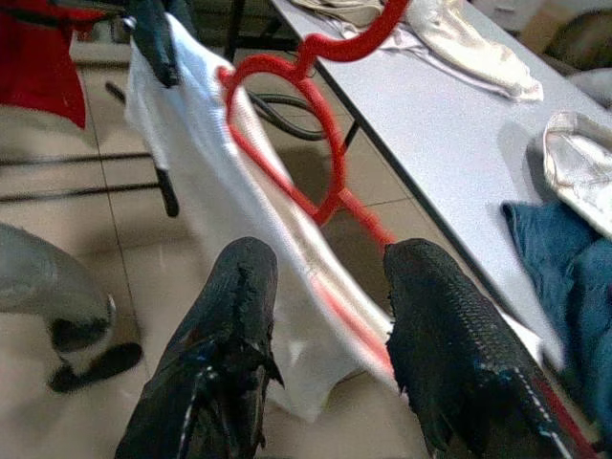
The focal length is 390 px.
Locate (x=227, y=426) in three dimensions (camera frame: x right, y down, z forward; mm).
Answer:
(-13, 32, 61)

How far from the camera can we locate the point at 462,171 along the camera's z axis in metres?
0.535

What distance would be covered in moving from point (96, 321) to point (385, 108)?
1.895 feet

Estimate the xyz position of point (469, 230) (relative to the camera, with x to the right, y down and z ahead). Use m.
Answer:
(0.197, 0.008, 0.463)

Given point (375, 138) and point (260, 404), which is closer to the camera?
point (260, 404)

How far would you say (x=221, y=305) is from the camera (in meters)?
0.068

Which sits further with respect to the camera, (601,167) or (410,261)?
(601,167)

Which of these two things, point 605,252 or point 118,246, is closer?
point 605,252

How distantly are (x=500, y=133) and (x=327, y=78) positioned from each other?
12.12 inches

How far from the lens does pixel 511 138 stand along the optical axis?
643 millimetres

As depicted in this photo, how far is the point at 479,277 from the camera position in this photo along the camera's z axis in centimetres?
43.4

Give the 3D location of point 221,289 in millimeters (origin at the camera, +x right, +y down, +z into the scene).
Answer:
(-16, 12, 72)

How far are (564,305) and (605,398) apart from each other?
0.110 meters

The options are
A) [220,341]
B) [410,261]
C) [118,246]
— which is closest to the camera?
[220,341]

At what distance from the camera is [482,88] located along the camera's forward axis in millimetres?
740

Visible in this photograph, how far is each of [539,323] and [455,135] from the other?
30.8cm

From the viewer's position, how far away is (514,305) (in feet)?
1.356

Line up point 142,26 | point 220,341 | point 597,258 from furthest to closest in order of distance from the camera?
point 597,258
point 142,26
point 220,341

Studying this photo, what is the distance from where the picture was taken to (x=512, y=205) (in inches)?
19.04

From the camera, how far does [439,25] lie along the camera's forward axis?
0.718m

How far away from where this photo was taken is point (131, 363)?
0.868 meters

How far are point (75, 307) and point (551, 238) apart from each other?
0.661m

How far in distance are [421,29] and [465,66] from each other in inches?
4.34
